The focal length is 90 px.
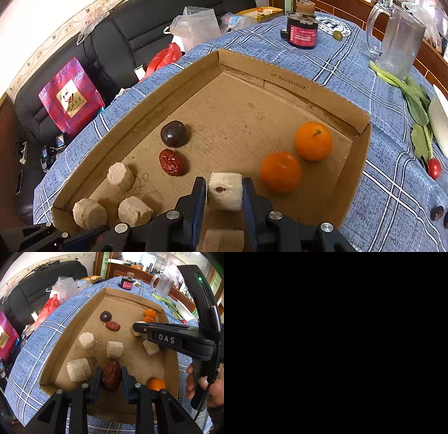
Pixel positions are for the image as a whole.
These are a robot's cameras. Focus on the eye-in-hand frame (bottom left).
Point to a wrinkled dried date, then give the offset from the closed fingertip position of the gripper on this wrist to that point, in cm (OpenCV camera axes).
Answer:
[111,376], offset (0.0, 0.2, -3.1)

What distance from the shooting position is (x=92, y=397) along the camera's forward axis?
6.5cm

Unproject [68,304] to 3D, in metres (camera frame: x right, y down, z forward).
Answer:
(-0.120, -0.117, 0.200)

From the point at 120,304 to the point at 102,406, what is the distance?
26.3 centimetres

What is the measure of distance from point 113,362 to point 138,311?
195 millimetres

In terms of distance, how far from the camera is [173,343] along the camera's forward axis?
0.065m

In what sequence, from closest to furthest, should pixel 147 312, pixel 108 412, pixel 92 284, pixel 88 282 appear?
1. pixel 108 412
2. pixel 147 312
3. pixel 88 282
4. pixel 92 284

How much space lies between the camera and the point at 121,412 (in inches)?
4.05

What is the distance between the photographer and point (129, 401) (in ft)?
0.208

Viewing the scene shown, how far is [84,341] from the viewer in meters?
0.138

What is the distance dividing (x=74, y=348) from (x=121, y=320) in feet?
0.423

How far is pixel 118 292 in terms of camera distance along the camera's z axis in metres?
0.233

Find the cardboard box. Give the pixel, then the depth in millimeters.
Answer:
[67,341], 133 millimeters

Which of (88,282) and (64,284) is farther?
(88,282)

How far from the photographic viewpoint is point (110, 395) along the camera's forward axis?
0.115m

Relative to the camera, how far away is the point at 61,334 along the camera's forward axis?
0.380 feet

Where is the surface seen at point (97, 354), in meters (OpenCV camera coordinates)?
(-0.025, 0.015, 0.146)

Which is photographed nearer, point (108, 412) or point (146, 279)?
point (108, 412)

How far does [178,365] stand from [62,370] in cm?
20.5
